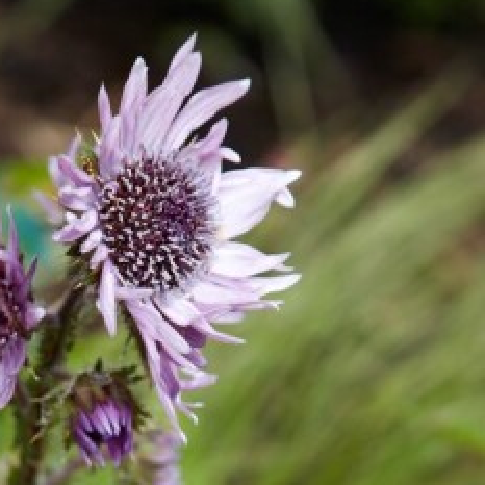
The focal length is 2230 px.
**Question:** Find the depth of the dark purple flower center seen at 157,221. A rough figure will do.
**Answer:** roughly 40 cm

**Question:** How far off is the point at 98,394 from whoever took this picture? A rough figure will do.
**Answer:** roughly 40 cm

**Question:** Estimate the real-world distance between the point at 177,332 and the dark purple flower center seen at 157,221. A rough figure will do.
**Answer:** roughly 2 cm

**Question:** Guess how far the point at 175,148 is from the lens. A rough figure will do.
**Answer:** roughly 40 cm

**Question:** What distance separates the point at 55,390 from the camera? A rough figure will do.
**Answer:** roughly 40 cm

